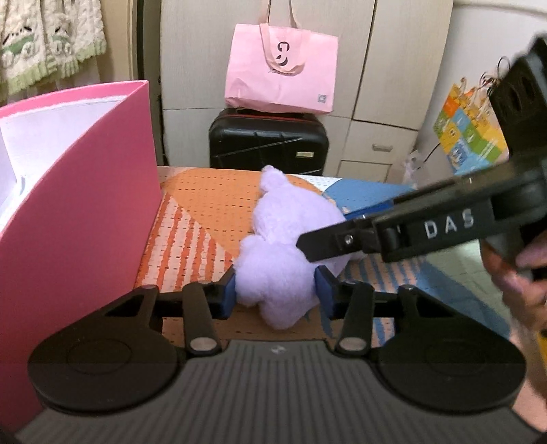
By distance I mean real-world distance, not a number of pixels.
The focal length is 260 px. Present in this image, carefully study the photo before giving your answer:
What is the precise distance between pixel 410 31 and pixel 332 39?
35.1cm

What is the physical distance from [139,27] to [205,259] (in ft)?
2.010

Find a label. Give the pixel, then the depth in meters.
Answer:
(448, 225), 0.067 meters

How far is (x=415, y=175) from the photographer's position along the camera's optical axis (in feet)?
3.144

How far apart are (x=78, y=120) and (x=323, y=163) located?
2.215ft

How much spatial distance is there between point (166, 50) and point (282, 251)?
82.7cm

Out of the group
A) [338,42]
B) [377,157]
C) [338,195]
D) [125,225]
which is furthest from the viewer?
[377,157]

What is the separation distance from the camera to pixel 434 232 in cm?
7.1

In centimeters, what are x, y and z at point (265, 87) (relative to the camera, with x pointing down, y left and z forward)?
(-34.7, 3.0, 66.0)

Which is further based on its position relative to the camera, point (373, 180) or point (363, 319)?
point (373, 180)

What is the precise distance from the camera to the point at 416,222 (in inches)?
2.99

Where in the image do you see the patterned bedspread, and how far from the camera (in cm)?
(205, 205), 22.1 cm

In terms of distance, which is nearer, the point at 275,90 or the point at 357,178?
the point at 275,90

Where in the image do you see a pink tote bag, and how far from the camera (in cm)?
(280, 65), 64.3 cm

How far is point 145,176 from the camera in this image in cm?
17.0

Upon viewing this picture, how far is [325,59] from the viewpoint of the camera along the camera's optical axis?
64.3 centimetres

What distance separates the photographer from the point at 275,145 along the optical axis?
0.694 m

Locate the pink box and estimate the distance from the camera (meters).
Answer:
(85,191), 0.090 meters

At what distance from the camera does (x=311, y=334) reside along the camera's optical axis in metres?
0.144

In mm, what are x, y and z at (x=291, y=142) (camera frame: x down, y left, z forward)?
(-191, -44, 693)

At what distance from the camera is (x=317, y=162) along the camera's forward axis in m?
0.740
